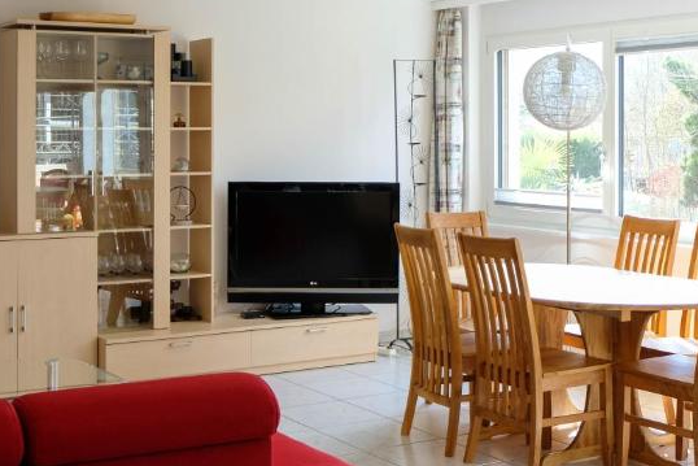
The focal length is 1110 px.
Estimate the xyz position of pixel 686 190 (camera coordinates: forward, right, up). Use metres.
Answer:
(6.68, 2.00, 0.26)

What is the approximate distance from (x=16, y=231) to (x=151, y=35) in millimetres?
1392

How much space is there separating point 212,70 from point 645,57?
2.66m

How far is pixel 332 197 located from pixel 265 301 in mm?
797

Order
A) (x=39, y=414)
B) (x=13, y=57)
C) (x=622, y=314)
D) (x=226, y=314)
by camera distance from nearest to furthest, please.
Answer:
(x=39, y=414)
(x=622, y=314)
(x=13, y=57)
(x=226, y=314)

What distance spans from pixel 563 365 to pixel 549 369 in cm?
10

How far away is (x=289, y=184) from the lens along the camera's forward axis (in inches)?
280

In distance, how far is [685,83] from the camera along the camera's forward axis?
664 centimetres

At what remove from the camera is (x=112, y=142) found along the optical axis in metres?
6.48

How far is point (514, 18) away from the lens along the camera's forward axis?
7.74 m

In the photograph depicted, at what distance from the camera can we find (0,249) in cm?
599

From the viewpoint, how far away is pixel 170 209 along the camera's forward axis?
22.4 feet

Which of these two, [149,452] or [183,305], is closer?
[149,452]

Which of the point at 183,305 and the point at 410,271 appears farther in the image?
the point at 183,305

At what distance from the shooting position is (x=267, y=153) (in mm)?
7352

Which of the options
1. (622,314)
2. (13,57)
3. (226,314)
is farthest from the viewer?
(226,314)

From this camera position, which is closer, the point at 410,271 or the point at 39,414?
the point at 39,414

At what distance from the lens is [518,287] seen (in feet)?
15.6

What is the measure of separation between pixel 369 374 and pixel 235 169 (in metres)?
1.58

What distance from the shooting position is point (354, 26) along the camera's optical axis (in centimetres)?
767

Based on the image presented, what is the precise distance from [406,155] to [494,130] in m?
0.65

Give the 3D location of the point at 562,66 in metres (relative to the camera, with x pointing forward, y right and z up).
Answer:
(6.29, 1.20, 0.94)

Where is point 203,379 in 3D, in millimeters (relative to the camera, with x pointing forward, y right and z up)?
(2823, -372, -373)
